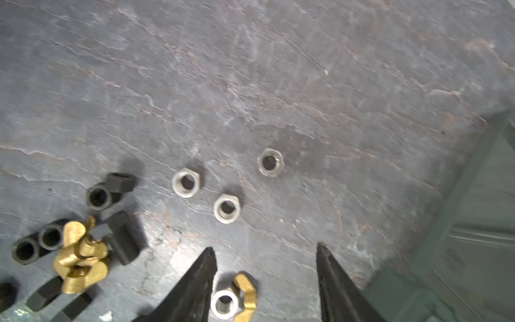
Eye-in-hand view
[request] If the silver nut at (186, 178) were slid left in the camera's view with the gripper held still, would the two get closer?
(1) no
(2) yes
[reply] 1
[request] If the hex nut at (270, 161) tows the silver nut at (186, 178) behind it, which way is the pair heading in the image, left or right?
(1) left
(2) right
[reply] 2
